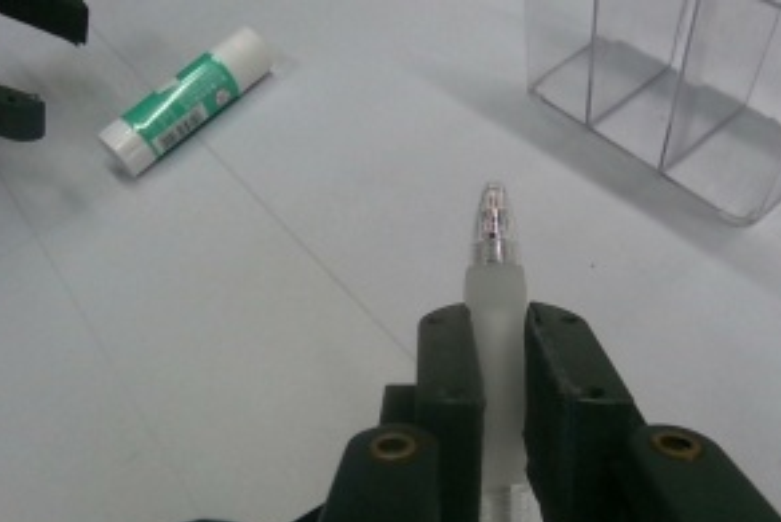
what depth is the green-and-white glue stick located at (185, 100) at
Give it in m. It's roughly 0.289 m from the lens.
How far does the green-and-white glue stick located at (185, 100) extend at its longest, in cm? Roughly 9.7 cm.
